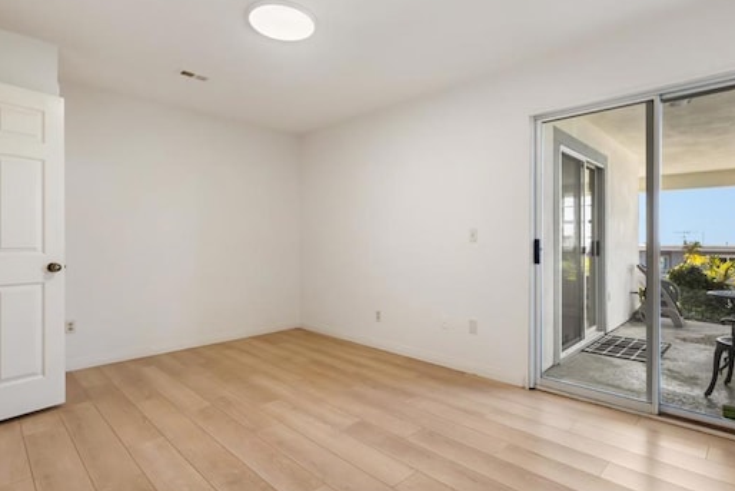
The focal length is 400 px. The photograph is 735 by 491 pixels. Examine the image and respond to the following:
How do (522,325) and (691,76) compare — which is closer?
(691,76)

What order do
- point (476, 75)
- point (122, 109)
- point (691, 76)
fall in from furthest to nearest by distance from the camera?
point (122, 109) → point (476, 75) → point (691, 76)

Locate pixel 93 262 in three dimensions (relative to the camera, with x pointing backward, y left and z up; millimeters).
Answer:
(-3637, 2416, -149)

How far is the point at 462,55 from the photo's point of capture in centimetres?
284

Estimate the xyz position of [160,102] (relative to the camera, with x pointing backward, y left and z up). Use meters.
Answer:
(-3.95, 2.01, 1.40)

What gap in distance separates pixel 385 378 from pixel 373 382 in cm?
13

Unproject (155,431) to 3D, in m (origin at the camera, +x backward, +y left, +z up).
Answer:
(-2.41, 1.24, -1.09)

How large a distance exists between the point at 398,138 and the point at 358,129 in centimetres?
62

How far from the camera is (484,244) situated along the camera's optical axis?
325 centimetres

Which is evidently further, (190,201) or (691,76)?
(190,201)

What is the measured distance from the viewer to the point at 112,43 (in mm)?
2773

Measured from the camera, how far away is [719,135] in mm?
2611

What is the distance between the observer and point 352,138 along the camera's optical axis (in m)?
4.42

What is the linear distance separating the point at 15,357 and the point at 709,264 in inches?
178

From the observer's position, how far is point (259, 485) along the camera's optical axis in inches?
73.3

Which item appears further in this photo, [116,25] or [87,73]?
[87,73]

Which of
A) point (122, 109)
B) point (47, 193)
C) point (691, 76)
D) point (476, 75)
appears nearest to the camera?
point (691, 76)

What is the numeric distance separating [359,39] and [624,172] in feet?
8.53

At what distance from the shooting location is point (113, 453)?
2.18 m

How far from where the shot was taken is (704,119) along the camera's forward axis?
2.67 metres

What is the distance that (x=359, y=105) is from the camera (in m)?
3.97

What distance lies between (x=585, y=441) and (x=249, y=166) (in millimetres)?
4116

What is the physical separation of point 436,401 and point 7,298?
2819 millimetres
